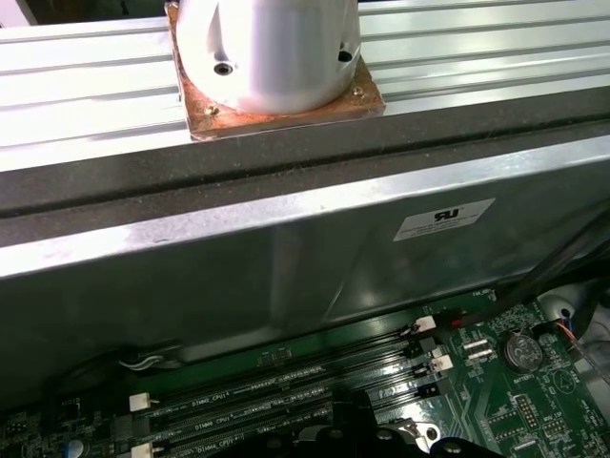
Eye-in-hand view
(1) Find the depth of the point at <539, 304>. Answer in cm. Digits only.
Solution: 22.6
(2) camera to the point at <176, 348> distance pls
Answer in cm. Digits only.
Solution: 16.8
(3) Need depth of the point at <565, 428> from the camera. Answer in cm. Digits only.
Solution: 19.5
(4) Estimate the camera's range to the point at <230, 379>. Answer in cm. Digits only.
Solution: 18.8
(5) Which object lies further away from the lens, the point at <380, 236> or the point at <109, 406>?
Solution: point at <109, 406>
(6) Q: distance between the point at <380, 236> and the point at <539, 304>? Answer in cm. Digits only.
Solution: 16.8
